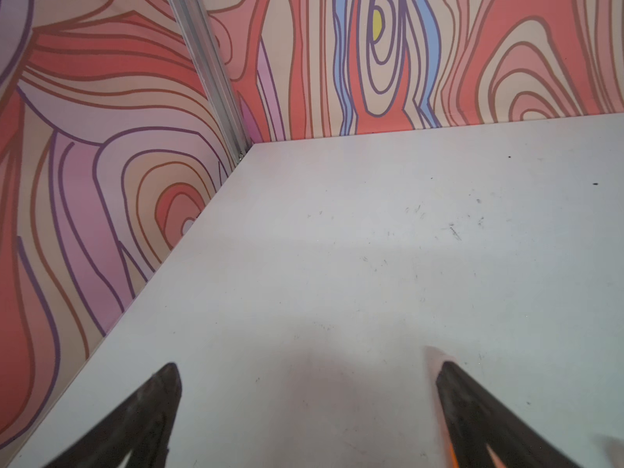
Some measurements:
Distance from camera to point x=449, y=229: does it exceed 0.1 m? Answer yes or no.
yes
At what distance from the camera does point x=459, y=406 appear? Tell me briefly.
0.084 m, roughly.
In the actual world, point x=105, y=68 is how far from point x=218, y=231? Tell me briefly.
I get 0.212 m.
